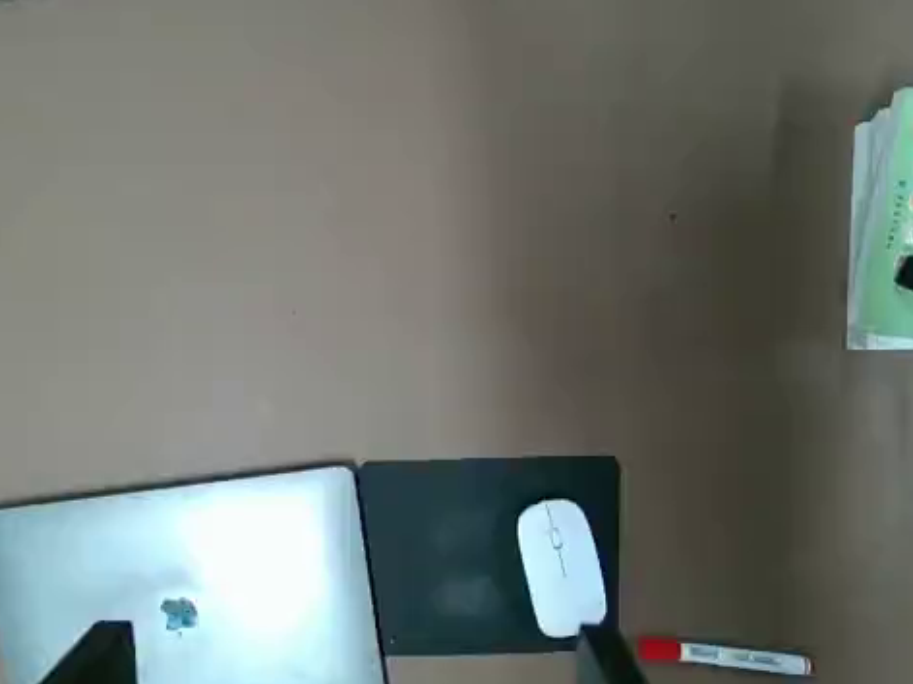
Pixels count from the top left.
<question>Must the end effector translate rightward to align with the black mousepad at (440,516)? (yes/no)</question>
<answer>yes</answer>
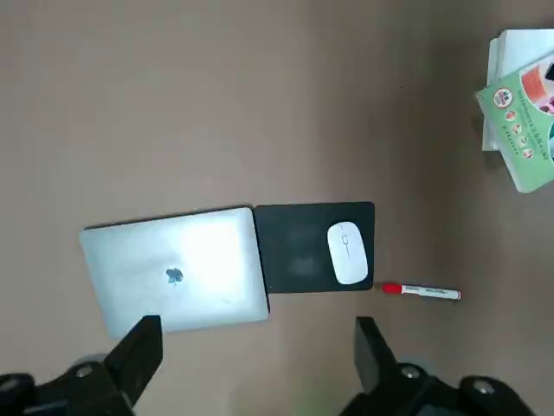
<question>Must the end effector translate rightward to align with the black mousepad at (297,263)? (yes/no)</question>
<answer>yes</answer>
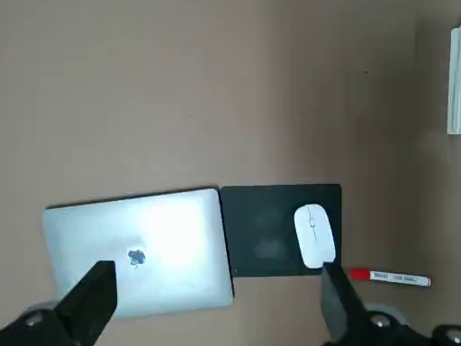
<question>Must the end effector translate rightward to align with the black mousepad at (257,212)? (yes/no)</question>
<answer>yes</answer>
